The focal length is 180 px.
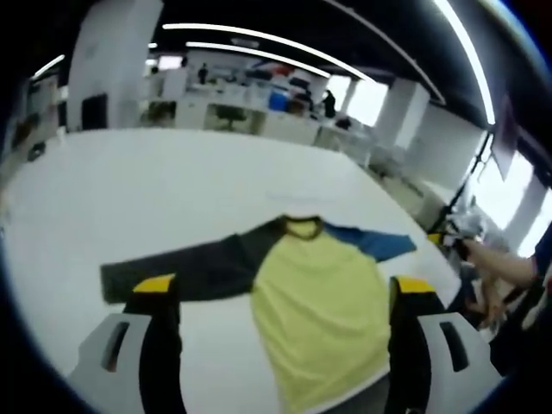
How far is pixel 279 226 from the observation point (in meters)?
0.459

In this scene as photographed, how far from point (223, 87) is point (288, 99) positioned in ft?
2.983

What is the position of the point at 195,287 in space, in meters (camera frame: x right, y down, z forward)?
(-0.158, 0.155, 0.277)

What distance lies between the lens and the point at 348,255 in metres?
0.446

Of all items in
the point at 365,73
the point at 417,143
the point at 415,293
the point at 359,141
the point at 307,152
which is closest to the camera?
the point at 415,293

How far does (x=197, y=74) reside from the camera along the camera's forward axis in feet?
15.914

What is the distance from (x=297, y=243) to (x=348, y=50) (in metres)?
5.533

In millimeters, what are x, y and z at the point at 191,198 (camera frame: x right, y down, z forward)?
(-252, -7, 464)

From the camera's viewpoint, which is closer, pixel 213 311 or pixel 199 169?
pixel 213 311

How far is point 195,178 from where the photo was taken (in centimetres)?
54.1

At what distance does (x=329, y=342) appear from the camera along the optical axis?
25.1cm

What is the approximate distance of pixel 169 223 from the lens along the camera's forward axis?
37.1cm

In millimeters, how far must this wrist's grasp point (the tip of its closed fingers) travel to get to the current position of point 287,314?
221

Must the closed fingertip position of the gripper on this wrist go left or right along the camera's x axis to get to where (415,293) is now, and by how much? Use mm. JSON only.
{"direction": "right", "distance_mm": 77}

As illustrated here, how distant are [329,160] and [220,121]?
265.3 centimetres

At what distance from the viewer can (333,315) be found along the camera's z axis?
0.302m

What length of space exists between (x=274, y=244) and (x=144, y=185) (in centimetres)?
42.9

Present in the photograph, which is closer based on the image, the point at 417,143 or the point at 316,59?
the point at 417,143

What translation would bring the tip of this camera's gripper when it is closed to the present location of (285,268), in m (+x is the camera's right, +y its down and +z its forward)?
(0.007, 0.092, 0.246)

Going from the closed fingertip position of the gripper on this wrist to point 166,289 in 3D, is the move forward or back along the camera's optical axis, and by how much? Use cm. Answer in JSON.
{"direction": "back", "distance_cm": 5.3}

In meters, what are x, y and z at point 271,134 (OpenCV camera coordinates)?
(-0.160, -0.904, 2.383)

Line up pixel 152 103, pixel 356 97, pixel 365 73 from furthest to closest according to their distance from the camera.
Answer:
pixel 356 97 > pixel 365 73 > pixel 152 103

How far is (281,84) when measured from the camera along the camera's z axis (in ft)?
18.323

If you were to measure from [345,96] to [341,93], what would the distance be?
20.7 cm

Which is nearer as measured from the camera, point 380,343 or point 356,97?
point 380,343

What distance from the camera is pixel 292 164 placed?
0.850 m

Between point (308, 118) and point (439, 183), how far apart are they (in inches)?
148.10
